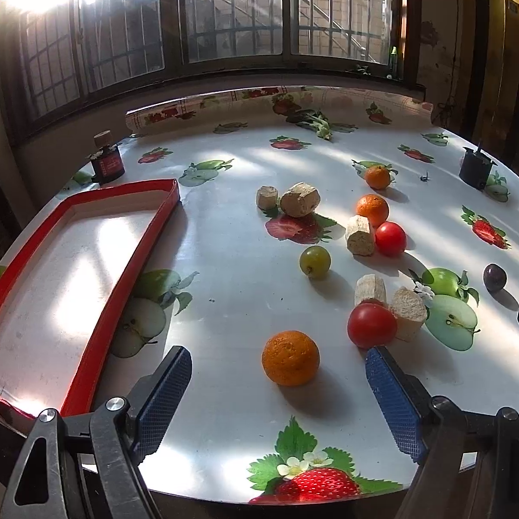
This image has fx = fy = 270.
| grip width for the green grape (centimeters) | 2.6 |
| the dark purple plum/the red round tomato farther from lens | dark purple plum |
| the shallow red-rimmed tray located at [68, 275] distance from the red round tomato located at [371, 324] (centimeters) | 30.1 |
